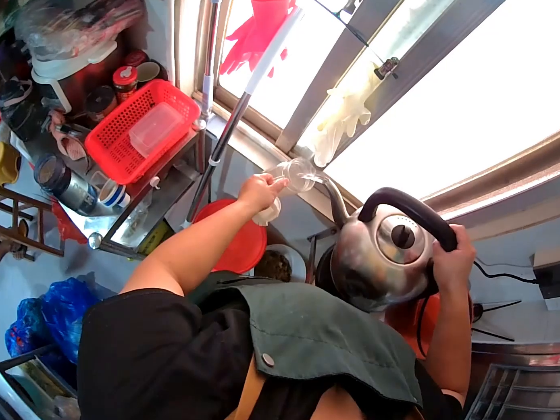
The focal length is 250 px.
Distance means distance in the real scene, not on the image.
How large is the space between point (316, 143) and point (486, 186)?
395 millimetres

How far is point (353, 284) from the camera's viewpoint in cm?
44.8

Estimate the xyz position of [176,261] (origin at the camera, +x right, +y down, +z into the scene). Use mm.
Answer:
(-146, 72, 322)

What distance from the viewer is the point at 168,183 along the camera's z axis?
33.00 inches

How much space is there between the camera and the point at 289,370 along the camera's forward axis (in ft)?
0.57

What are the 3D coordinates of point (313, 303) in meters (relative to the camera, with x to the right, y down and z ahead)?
(0.036, 0.102, 0.255)

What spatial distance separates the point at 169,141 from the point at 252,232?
0.64 meters

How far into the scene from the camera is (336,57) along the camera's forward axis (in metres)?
0.38

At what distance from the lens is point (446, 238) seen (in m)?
0.32

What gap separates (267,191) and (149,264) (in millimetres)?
261

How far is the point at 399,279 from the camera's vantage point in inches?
17.84

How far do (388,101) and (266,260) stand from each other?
3.331 ft

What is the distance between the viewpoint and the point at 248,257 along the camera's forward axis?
1034 mm

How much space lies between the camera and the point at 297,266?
1282 mm

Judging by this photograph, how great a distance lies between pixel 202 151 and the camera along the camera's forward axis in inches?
29.18

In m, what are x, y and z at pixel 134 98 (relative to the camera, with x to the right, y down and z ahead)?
(-0.372, -0.279, 0.501)
